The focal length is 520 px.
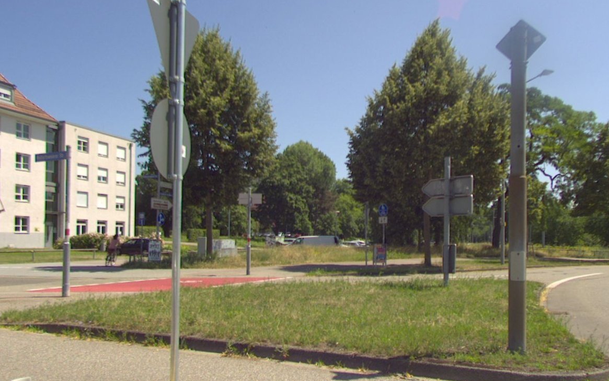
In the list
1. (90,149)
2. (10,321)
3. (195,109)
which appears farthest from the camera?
(90,149)

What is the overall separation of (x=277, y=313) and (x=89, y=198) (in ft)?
167

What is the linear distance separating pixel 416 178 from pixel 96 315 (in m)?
20.5

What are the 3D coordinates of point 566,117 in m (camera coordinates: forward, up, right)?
(43.89, 5.92, 22.11)

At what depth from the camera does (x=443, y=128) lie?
22875 mm

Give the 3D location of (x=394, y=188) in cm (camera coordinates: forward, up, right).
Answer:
(2456, 10, 429)

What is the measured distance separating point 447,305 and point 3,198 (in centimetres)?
4499

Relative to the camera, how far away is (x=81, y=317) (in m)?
8.00

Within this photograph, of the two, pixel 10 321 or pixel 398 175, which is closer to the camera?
pixel 10 321

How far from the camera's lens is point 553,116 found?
39937 millimetres

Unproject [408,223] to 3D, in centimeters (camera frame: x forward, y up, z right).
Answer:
(3942, -242, 796)

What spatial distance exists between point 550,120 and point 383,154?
20.6 metres

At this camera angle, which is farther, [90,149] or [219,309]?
[90,149]

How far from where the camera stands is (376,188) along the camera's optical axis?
24990 millimetres

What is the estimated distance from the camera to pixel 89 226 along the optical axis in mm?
54100

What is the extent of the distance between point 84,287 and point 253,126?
12.9 meters

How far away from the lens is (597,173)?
1477 inches

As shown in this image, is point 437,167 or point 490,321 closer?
point 490,321

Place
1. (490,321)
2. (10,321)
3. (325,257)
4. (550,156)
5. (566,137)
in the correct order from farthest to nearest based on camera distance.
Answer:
(566,137) → (550,156) → (325,257) → (10,321) → (490,321)

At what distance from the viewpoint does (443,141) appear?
75.7 ft

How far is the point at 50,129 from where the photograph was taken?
50815mm

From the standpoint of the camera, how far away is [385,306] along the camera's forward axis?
32.2 feet

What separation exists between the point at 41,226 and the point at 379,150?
36038mm
